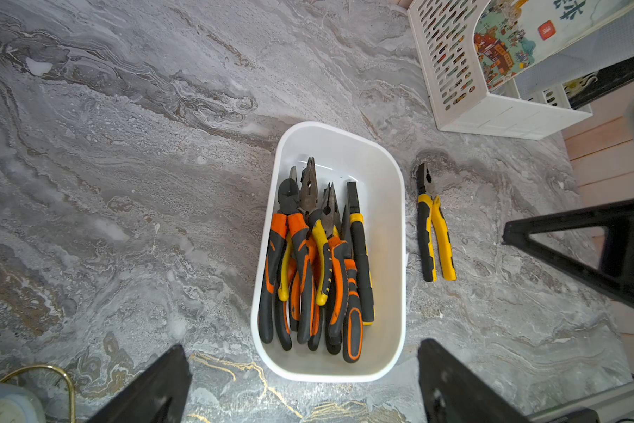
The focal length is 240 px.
<question>fingertips to the white storage box @ (387, 227) under 40 centimeters? (yes/no)</question>
<answer>yes</answer>
